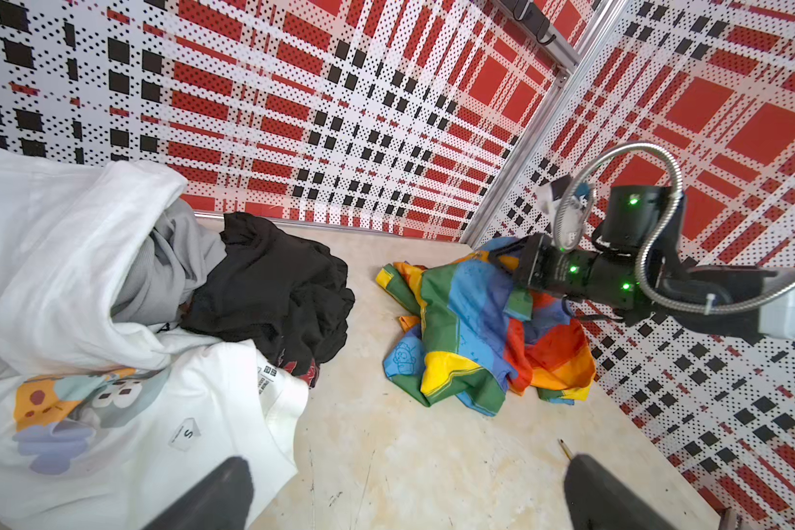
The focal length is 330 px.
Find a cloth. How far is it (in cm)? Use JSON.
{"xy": [496, 337], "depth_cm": 48.1}
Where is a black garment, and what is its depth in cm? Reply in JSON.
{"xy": [276, 296], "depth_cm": 30.3}
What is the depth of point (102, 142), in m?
0.432
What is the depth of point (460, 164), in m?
0.781
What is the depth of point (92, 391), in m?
0.219
